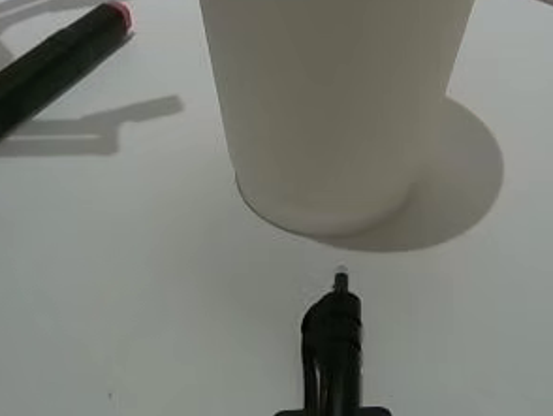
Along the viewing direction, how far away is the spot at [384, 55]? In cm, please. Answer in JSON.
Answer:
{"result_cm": 18.7}
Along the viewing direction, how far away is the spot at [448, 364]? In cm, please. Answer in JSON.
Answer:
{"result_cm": 21.9}
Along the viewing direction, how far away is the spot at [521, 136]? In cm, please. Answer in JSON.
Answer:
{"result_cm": 28.7}
